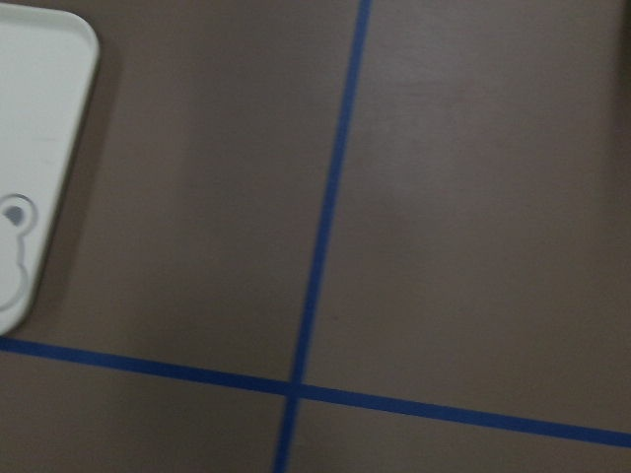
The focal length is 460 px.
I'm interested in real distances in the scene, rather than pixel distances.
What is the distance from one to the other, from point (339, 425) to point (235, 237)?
16.2cm

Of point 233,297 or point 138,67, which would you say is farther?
point 138,67

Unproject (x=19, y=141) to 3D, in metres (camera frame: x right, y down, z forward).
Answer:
(-0.246, -0.078, 0.376)

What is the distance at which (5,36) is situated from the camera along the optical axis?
0.39 meters

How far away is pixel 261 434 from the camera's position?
33.7 centimetres

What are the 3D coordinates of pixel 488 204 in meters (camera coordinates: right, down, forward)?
(0.136, -0.024, 0.361)

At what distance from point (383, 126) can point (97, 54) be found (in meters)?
0.25

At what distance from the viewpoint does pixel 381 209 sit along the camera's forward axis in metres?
0.36

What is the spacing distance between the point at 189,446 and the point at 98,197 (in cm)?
20.7

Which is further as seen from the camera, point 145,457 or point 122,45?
point 122,45

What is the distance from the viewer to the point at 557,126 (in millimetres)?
370

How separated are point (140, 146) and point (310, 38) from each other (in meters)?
0.17

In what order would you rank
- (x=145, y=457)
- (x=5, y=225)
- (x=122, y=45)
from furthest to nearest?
(x=122, y=45), (x=5, y=225), (x=145, y=457)

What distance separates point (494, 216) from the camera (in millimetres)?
359

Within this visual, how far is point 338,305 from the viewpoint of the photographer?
0.35 meters

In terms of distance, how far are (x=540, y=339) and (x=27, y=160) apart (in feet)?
1.41

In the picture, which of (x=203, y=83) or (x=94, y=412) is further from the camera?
(x=203, y=83)

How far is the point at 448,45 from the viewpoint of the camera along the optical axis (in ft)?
1.26

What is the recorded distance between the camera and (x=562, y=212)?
35.8 cm

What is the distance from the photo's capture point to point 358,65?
0.38 m

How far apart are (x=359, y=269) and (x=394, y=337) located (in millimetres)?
58

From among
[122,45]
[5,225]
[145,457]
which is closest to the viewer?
[145,457]

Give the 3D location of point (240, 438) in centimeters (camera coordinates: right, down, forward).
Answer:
(-5.7, 15.0, 33.6)
